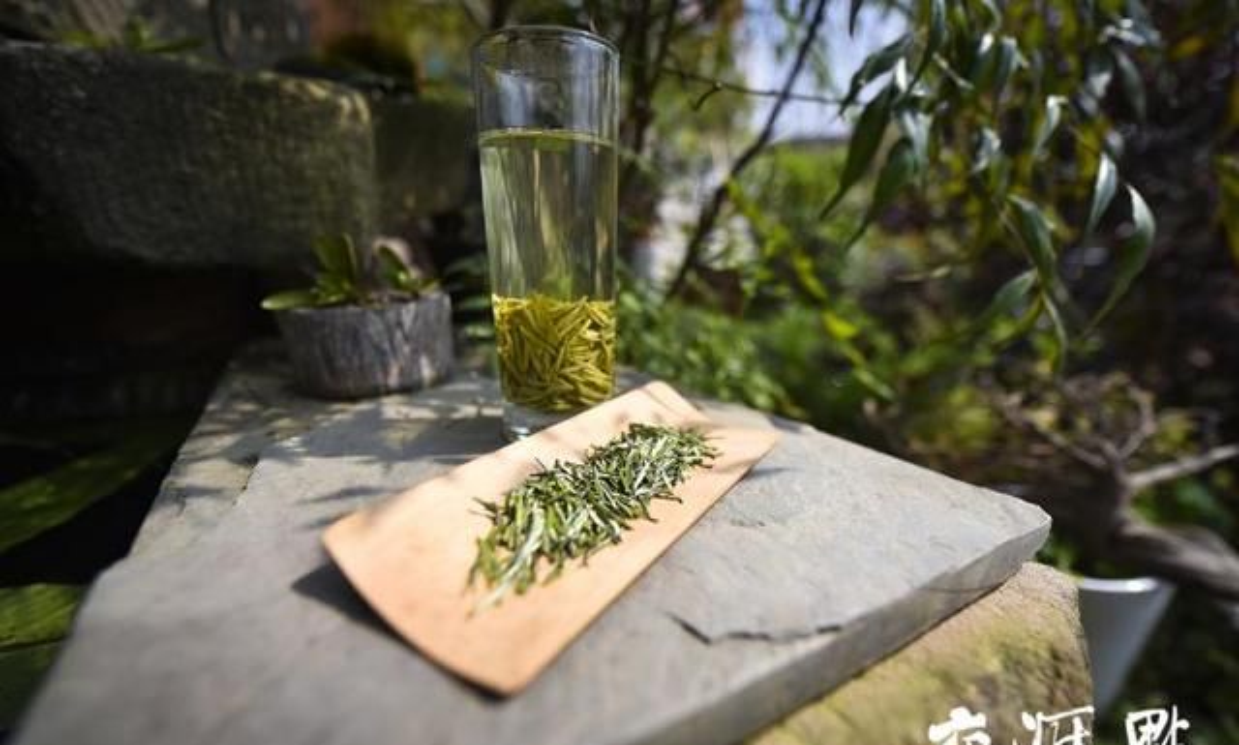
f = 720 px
| lens-to-green succulent plant at 355,277 distance | 373 mm. |
| lens-to-ceramic plant pot at 368,347 distance | 353 mm. |
| lens-to-tall drinking glass at 550,215 distance | 293 mm. |
| lens-to-pile of dried tea leaves at 583,506 distance | 236 mm. |
| lens-to-point 115,89 distance | 326 mm. |
| lens-to-point 310,122 distance | 376 mm. |
| point 206,364 distance to camera | 478 mm. |
| point 533,391 z distance from camera | 301 mm. |
